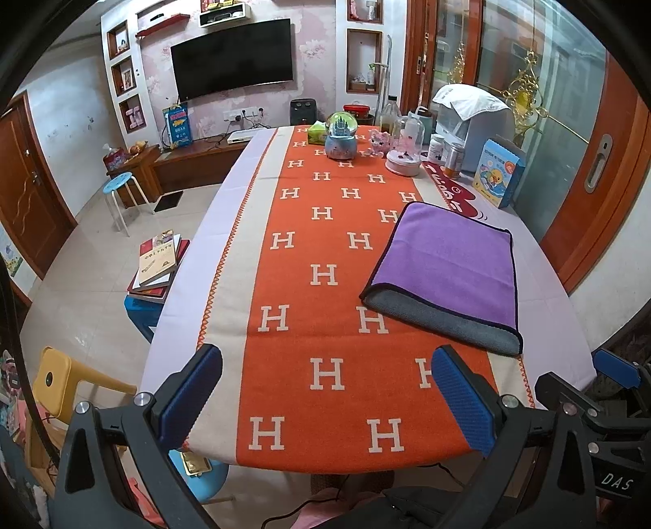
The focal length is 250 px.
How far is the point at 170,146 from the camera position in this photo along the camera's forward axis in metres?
1.974

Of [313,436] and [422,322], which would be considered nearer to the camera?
[313,436]

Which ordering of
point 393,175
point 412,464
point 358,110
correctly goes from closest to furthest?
point 412,464, point 393,175, point 358,110

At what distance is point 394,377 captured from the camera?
0.318 meters

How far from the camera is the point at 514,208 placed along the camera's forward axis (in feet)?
2.532

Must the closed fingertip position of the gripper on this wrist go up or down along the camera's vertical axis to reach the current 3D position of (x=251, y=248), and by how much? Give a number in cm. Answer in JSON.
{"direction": "up", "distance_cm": 9.0}

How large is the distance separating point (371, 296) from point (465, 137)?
25.95 inches

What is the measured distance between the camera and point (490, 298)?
0.392 meters

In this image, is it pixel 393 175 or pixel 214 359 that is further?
pixel 393 175

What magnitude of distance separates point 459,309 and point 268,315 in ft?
1.039

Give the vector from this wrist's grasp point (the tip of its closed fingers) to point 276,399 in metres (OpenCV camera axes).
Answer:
(-0.064, 0.130, 0.171)

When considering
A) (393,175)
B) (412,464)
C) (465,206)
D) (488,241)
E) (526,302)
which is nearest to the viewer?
(412,464)

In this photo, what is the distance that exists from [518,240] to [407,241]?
1.135 feet

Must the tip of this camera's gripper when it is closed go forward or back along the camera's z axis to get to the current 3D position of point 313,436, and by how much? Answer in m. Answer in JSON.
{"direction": "forward", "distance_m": 0.139}

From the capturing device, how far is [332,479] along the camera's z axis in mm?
723

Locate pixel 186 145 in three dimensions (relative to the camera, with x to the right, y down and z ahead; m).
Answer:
(-1.403, -1.334, 2.026)

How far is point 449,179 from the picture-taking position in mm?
682

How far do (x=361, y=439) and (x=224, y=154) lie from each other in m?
2.239

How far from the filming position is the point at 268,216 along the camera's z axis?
546mm

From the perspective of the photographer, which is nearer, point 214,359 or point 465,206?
point 214,359

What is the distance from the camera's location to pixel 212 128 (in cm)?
201.8

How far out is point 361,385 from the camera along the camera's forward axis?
31.4 cm

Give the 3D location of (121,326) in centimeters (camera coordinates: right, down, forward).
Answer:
(-128.1, 32.1, 117.4)

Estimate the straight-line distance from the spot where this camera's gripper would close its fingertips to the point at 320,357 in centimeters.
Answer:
22.6

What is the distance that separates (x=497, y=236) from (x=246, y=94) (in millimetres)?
2352

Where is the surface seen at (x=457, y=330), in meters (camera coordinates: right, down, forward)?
(0.208, 0.085, 0.347)

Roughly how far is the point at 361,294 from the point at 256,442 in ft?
0.870
